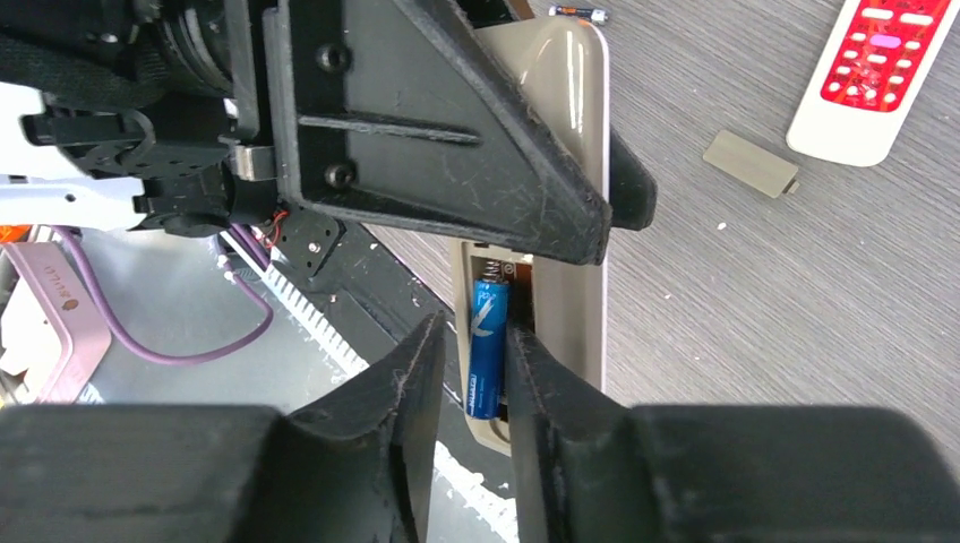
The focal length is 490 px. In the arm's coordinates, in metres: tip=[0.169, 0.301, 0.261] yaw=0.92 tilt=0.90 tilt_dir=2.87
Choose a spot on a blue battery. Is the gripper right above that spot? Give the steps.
Blue battery: pixel (491, 293)
Spot straight below the gripper: (472, 328)
Offset right in the picture ≈ 0.009 m
Offset up in the picture ≈ 0.012 m
Picture right, in the arm's axes = (cos(yaw), sin(yaw)) = (cos(0.92), sin(0.92)) = (0.606, 0.796)
Picture up, in the arm's axes = (-sin(yaw), cos(yaw)) = (-0.796, 0.606)
Move = offset right × picture right + offset up × picture up = 0.009 × (0.606, 0.796) + 0.012 × (-0.796, 0.606) = (-0.004, 0.014) m
Goal = tip + move = (0.169, 0.301) + (-0.004, 0.014) = (0.165, 0.315) m
Length of the move = √((-0.004)² + 0.014²) = 0.015 m
Lined up (within 0.02 m)? 0.015 < 0.02, so yes
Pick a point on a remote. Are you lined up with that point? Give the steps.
Remote: pixel (888, 34)
Spot straight below the gripper: (472, 328)
Offset right in the picture ≈ 0.156 m
Offset up in the picture ≈ 0.147 m
Picture right, in the arm's axes = (cos(yaw), sin(yaw)) = (cos(0.92), sin(0.92)) = (0.606, 0.796)
Picture up, in the arm's axes = (-sin(yaw), cos(yaw)) = (-0.796, 0.606)
Move = offset right × picture right + offset up × picture up = 0.156 × (0.606, 0.796) + 0.147 × (-0.796, 0.606) = (-0.022, 0.213) m
Goal = tip + move = (0.169, 0.301) + (-0.022, 0.213) = (0.147, 0.514) m
Length of the move = √((-0.022)² + 0.213²) = 0.214 m
Lined up (within 0.02 m)? 0.214 ≥ 0.02, so no
